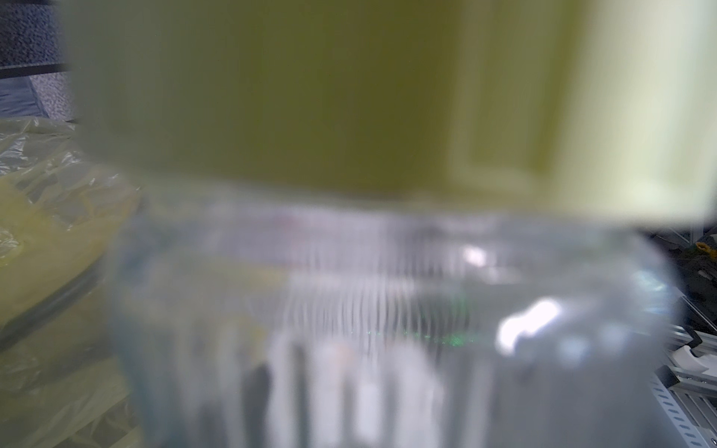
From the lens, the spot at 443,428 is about 9 cm away.
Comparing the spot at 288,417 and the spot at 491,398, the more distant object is the spot at 491,398.
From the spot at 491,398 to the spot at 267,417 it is 9 cm.
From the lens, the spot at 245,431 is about 6 cm away.
